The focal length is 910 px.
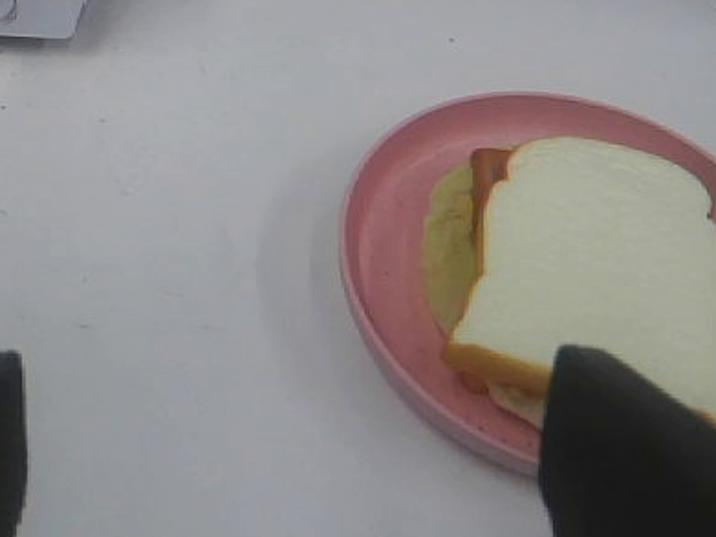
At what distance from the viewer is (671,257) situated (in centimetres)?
40.4

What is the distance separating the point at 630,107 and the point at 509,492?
251 mm

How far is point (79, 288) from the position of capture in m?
0.423

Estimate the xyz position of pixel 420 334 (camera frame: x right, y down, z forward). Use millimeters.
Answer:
(27, 29, 414)

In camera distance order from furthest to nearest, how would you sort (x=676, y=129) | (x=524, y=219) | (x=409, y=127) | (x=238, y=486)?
1. (x=676, y=129)
2. (x=409, y=127)
3. (x=524, y=219)
4. (x=238, y=486)

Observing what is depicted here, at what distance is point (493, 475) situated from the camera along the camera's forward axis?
1.274 ft

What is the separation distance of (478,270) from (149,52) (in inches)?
9.96

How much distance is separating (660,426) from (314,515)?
0.286 meters

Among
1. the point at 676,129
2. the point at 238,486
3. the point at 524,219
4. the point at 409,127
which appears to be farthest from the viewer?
the point at 676,129

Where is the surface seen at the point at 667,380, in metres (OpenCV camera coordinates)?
(0.118, 0.042, 0.371)

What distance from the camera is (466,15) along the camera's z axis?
57.0cm

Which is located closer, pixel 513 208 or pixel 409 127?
pixel 513 208

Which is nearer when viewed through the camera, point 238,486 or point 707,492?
point 707,492

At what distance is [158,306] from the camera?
421 mm

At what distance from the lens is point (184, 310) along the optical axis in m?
0.421

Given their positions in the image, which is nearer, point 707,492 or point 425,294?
point 707,492

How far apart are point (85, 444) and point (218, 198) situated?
0.466ft

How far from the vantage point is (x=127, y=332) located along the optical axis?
1.349 ft

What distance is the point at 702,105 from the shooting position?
1.761ft

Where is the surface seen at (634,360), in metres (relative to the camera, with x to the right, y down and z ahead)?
(0.107, 0.035, 0.374)

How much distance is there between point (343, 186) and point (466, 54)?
13.3 cm

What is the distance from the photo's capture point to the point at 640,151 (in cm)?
43.7
